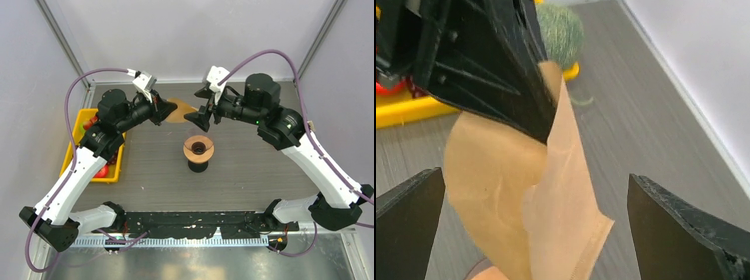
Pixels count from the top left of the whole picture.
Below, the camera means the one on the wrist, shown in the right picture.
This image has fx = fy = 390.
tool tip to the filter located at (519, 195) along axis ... 3 cm.
